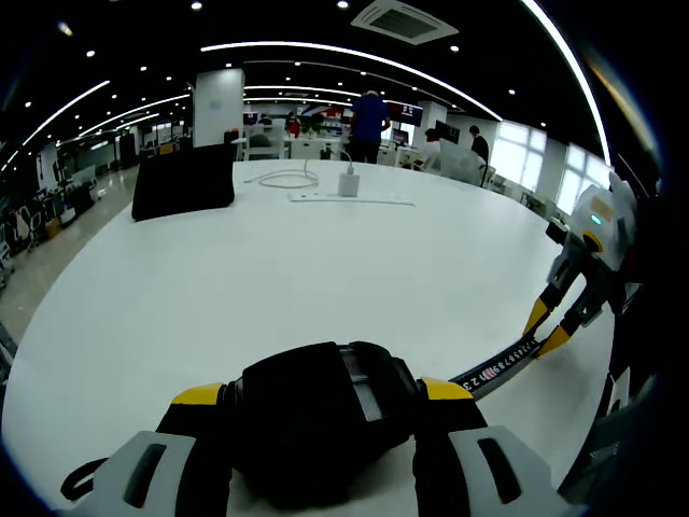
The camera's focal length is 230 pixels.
<question>Pick the farther one: the spot at pixel (473,182) or the case seen at (324,423).</question>
<answer>the spot at pixel (473,182)</answer>
<question>does the spot at pixel (368,229) exceed 0.2 m in distance from the camera
(yes/no)</question>
<answer>yes</answer>
